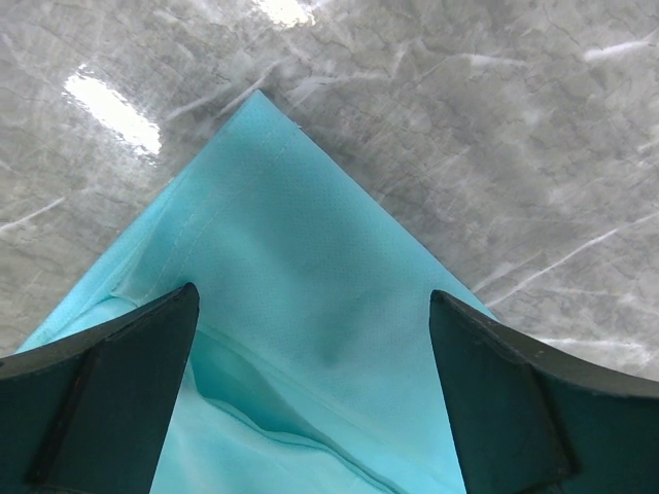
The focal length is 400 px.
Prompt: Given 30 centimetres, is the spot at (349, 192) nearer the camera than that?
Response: yes

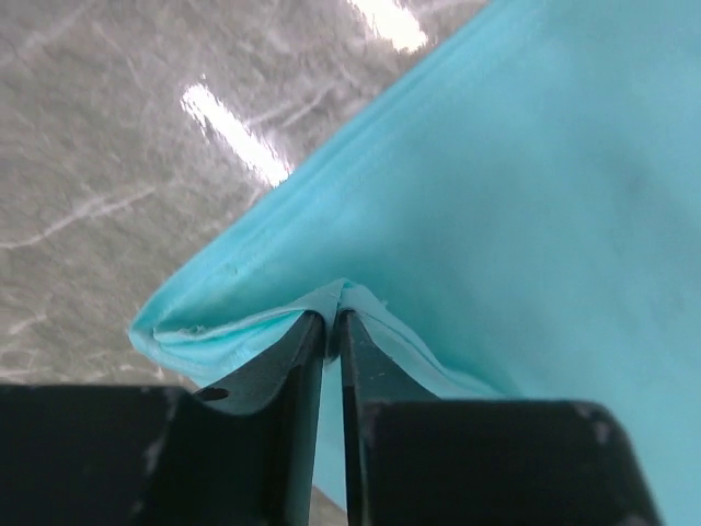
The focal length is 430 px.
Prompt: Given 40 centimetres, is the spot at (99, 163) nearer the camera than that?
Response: yes

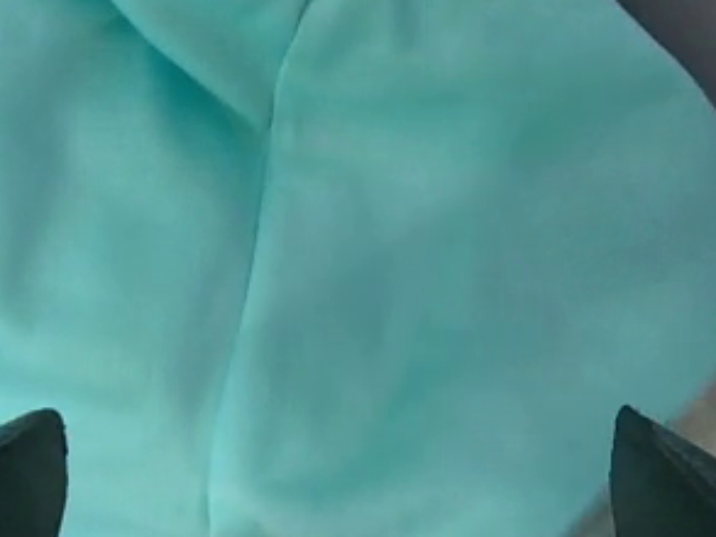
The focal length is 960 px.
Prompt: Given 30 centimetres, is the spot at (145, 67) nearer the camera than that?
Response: yes

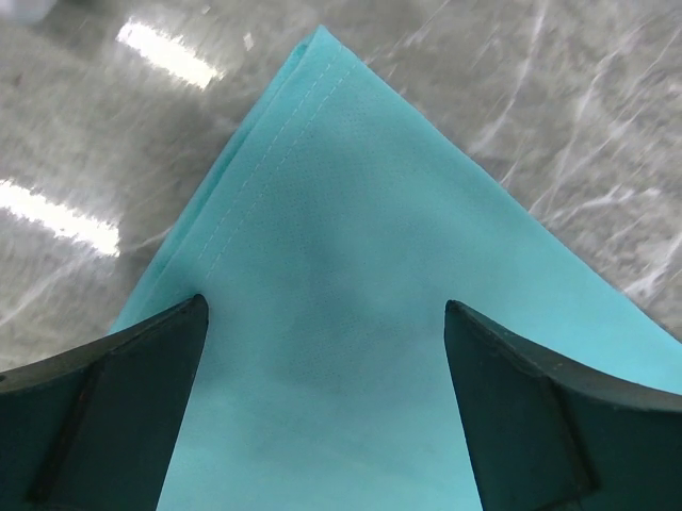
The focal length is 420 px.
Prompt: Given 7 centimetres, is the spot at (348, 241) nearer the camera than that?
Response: no

